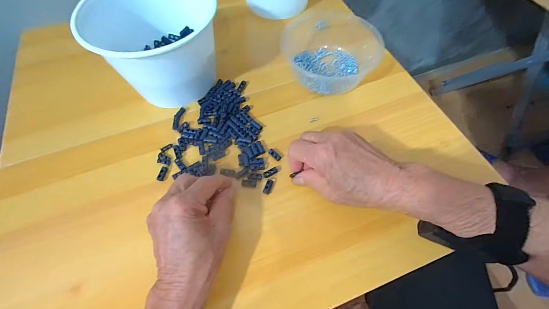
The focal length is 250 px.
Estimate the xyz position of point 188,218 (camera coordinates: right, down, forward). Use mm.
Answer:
(-76, 56, 220)

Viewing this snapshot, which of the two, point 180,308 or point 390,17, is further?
point 390,17

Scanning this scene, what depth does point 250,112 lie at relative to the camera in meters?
0.359

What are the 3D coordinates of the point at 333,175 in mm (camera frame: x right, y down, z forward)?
(58, 20, 244)

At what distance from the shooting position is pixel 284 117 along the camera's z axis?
0.364 meters

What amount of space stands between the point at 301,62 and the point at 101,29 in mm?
270

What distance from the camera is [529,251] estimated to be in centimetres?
18.7

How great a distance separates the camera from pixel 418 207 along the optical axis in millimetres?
216

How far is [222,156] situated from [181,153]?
55 millimetres

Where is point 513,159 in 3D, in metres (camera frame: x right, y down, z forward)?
(0.821, 0.017, 0.860)

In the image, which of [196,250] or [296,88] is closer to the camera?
[196,250]

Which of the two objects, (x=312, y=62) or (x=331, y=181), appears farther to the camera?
(x=312, y=62)

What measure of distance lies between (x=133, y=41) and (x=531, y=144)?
116.5 centimetres

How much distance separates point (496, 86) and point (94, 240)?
129.3cm

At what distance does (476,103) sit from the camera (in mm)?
972

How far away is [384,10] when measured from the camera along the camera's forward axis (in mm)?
712

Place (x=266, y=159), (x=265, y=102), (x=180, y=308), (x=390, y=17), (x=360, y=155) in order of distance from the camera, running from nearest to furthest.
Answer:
(x=180, y=308), (x=360, y=155), (x=266, y=159), (x=265, y=102), (x=390, y=17)

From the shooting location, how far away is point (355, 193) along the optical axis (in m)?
0.237

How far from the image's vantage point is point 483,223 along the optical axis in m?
0.197

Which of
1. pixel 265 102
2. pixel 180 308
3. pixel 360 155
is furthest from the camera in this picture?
pixel 265 102

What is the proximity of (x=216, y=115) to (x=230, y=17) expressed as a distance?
26.9 centimetres

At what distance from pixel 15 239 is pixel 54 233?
4.8 centimetres

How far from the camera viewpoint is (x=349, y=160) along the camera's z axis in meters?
0.238
